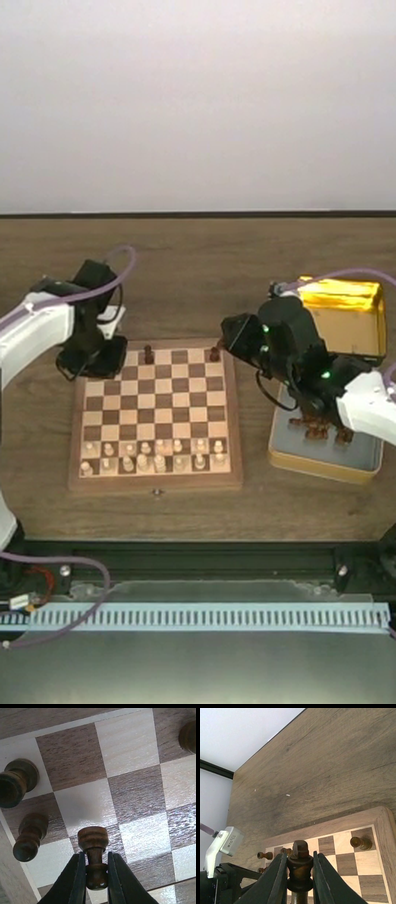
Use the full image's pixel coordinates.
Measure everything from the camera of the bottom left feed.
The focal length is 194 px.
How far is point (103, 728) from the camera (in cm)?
9.8
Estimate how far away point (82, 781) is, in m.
0.106
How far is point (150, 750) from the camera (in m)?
0.105
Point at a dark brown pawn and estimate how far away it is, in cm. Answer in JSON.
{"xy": [95, 857], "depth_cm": 8.9}
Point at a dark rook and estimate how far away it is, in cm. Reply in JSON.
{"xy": [10, 783], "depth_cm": 7.2}
